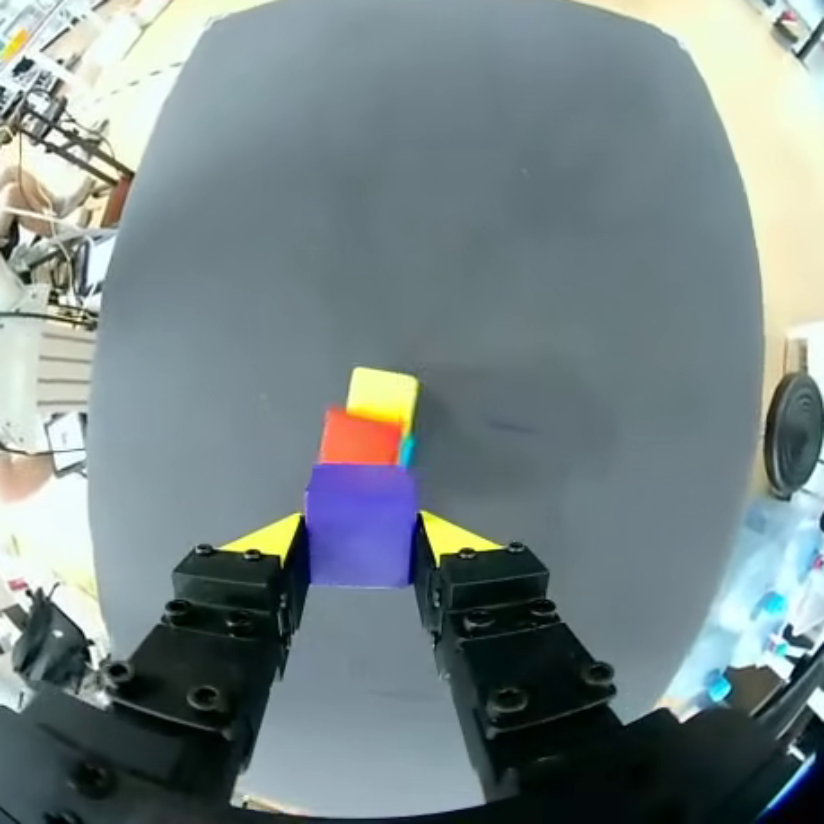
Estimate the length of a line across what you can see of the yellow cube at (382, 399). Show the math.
Physical span ≈ 3.3 cm
Opposite edges: (348, 393), (413, 405)
Span in pixels = √((413 - 348)² + (405 - 393)²) = 66 px
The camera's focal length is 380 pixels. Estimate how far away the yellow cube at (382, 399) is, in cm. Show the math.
Depth = focal length × physical span / span in pixels = 380 × 3.3 / 66 = 19.0 cm
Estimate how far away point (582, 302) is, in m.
0.25
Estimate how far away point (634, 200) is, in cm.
23.7
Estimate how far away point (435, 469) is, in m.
0.27
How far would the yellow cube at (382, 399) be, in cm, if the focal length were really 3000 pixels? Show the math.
Depth = focal length × physical span / span in pixels = 3000 × 3.3 / 66 = 150.0 cm
